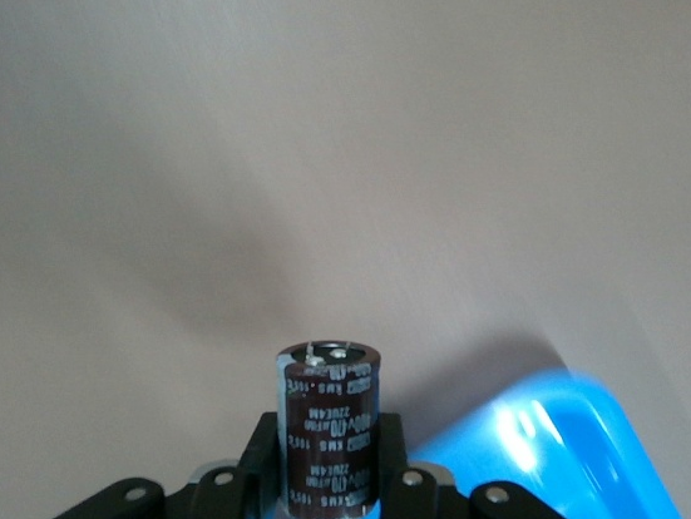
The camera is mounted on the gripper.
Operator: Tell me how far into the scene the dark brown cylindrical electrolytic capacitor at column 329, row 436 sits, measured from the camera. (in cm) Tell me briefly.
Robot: About 13 centimeters.
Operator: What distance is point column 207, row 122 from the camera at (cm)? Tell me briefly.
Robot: Estimated at 21 centimeters.
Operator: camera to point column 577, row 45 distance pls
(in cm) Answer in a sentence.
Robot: I'd say 22 centimeters.
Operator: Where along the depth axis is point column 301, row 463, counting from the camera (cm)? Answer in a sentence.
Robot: The camera is 13 centimeters from point column 301, row 463.
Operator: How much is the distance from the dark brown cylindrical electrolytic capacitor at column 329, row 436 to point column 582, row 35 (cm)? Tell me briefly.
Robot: Looks like 21 centimeters.
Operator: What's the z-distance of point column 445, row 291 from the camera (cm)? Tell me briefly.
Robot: Depth: 23 centimeters.
